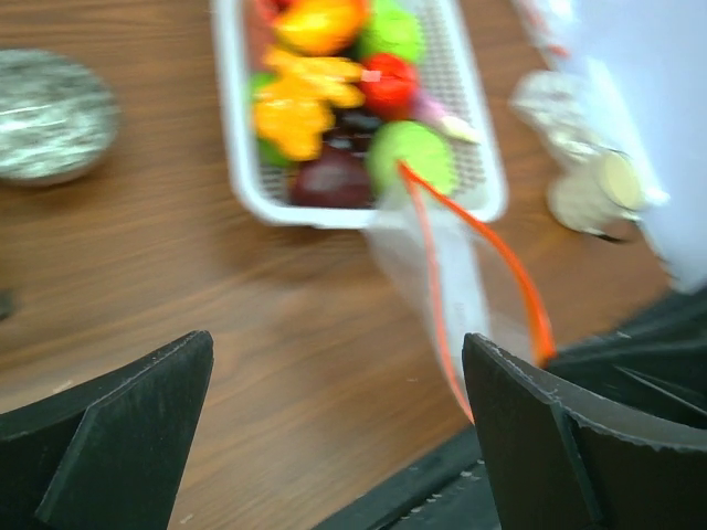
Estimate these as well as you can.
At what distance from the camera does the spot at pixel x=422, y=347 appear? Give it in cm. Around 46.7 cm.
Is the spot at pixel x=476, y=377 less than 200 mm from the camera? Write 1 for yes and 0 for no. 1
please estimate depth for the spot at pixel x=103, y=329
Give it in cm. It's 35.6 cm away.
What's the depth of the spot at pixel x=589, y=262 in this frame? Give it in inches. Close to 24.1 in.
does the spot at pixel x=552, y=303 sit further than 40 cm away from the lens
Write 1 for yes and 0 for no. 1
